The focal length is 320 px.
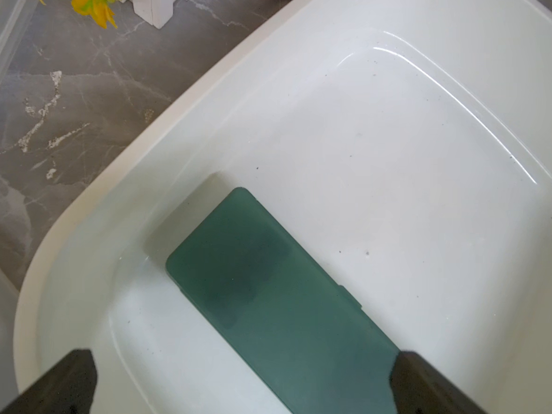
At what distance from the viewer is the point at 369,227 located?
249 millimetres

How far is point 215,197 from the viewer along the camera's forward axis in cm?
22.0

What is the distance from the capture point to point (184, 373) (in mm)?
191

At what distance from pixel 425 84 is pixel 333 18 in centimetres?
12.0

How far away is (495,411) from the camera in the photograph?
9.52 inches

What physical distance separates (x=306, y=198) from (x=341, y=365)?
10.4cm

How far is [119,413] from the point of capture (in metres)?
0.176

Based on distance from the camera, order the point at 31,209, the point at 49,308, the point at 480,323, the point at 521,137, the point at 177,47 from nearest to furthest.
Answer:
the point at 49,308 → the point at 31,209 → the point at 177,47 → the point at 480,323 → the point at 521,137

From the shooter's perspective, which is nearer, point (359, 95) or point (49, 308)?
point (49, 308)

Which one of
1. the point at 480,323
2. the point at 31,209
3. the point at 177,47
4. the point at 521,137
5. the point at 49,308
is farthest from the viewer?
the point at 521,137

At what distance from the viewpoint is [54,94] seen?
203mm

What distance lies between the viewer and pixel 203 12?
25.1cm

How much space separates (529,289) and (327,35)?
0.242 metres

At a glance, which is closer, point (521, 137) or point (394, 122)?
point (394, 122)

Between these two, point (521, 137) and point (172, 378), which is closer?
point (172, 378)

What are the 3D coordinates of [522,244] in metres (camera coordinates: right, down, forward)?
(0.198, 0.027, 0.286)

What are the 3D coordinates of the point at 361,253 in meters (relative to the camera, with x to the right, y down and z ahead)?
(0.061, 0.031, 0.243)

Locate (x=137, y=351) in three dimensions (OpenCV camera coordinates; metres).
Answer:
(-0.084, 0.082, 0.185)

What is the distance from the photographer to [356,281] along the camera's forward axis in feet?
0.780

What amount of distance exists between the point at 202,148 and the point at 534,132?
277 millimetres

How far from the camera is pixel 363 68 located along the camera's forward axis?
0.277 m

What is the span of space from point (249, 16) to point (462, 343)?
0.955 ft

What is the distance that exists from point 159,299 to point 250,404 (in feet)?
0.271
